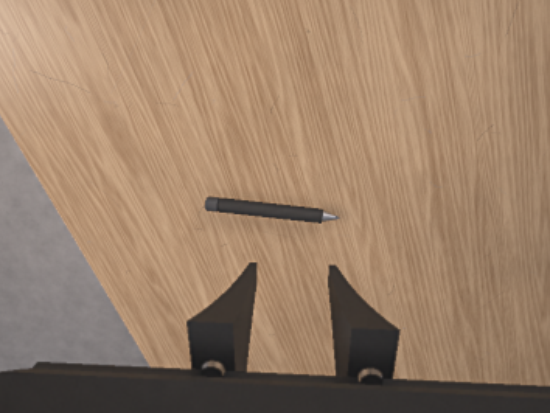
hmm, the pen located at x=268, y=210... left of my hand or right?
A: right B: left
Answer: B
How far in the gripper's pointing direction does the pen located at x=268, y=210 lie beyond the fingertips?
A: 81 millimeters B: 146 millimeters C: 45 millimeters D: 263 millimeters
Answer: A
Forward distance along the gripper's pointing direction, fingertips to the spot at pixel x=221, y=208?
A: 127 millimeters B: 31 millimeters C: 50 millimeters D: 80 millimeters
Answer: D
